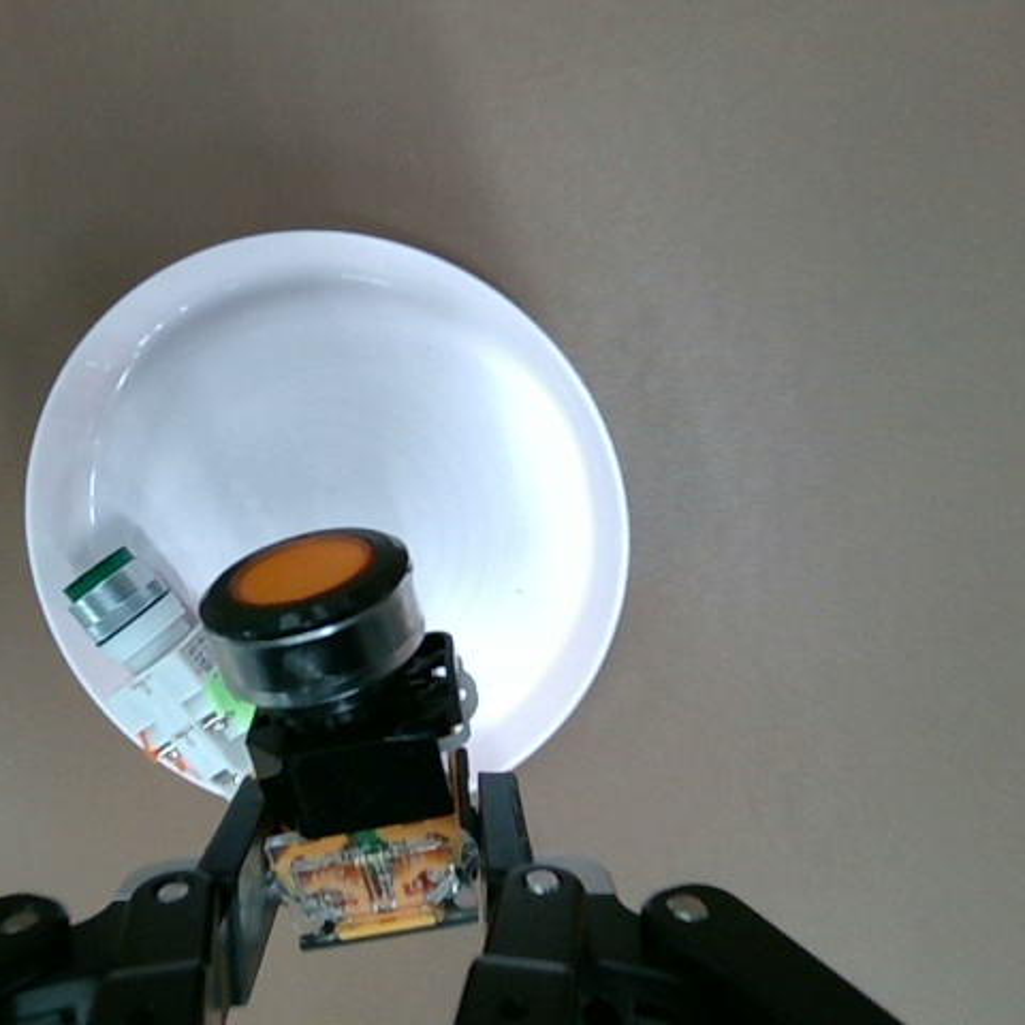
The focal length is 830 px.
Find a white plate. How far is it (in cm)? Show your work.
Location: (291, 383)
Edge pixels: (35, 438), (625, 536)
Span in the image = sqrt((625 - 35)^2 + (536 - 438)^2) = 598 px
Physical span: about 17.9 cm
Depth = focal length * physical span / span in the image = 830 * 17.9 / 598 = 24.8 cm
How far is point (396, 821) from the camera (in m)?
0.135
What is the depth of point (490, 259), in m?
0.243
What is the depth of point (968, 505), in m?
0.248
